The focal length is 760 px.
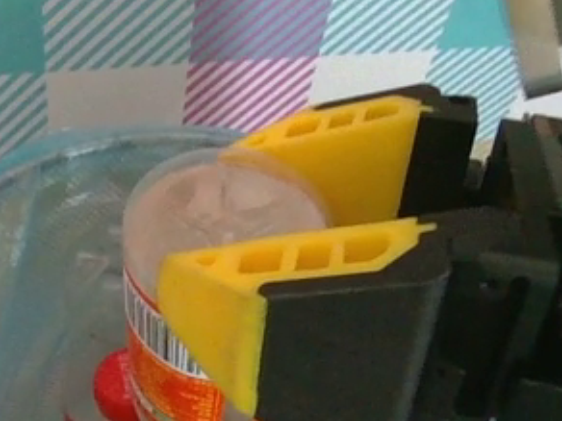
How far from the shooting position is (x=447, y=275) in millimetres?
146

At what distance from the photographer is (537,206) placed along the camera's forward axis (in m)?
0.17

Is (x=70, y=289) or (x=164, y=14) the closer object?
(x=70, y=289)

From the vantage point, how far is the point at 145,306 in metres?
0.19

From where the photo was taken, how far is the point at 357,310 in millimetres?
150

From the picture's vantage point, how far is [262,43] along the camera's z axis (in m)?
0.48

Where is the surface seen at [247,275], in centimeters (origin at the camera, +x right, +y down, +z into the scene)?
(-0.7, 1.4, 16.3)

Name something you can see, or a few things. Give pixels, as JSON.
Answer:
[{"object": "clear bottle", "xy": [176, 395]}]

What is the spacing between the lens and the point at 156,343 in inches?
7.93

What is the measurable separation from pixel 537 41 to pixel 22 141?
381 millimetres

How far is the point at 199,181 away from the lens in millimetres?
205

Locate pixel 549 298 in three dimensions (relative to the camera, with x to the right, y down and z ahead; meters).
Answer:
(0.051, 0.017, 0.148)

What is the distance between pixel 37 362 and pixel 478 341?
26.5 centimetres

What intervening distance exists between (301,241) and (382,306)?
29 millimetres

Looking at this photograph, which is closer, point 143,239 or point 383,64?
point 143,239

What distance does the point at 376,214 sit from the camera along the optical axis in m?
0.23

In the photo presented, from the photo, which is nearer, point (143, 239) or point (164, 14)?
point (143, 239)

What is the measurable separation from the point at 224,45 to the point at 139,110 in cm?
6.9
